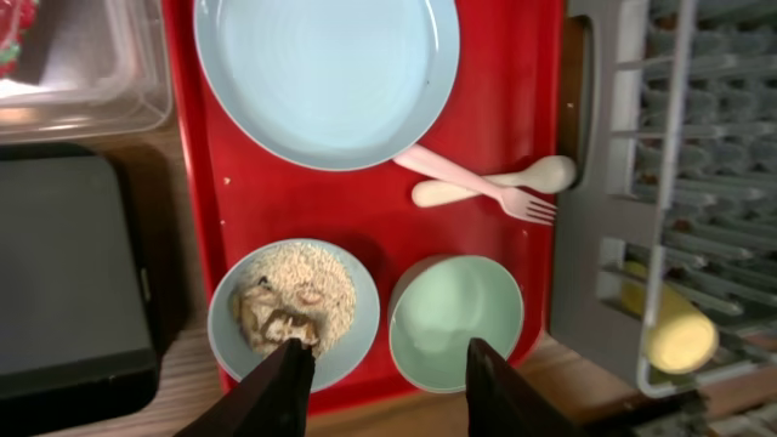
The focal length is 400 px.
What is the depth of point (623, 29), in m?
0.297
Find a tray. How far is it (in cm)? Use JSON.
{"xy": [265, 200], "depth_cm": 30.2}
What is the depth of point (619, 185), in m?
0.318
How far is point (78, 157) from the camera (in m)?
0.263
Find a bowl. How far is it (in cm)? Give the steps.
Pixel: (457, 301)
Edges: (455, 256), (455, 391)
Apparent size = 391 − 256 = 135 px
Real size ≈ 11.2 cm
Depth = focal length × real size ÷ apparent size = 400 × 11.2 ÷ 135 = 33.2 cm
